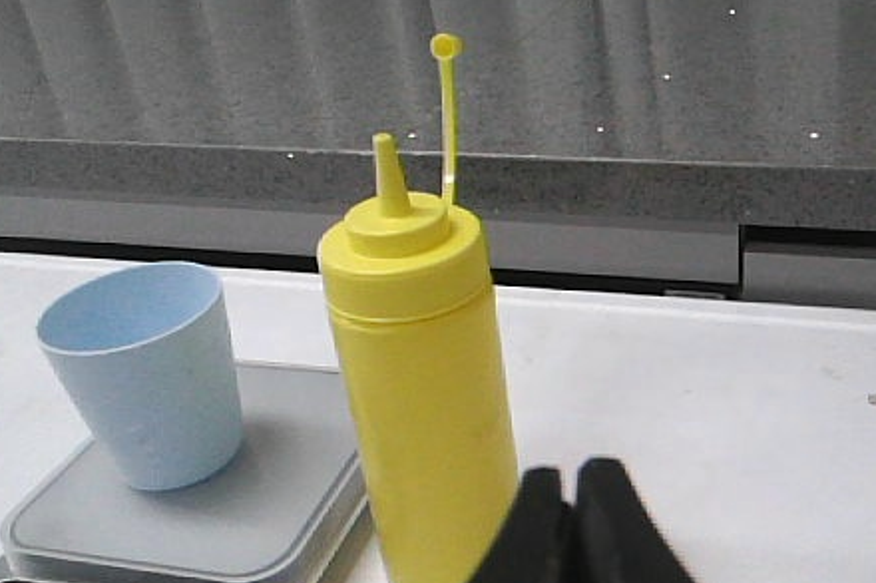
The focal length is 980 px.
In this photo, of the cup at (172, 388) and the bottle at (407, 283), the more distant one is the cup.
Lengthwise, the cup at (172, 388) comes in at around 101 mm.
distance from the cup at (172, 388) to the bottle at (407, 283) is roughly 135 mm
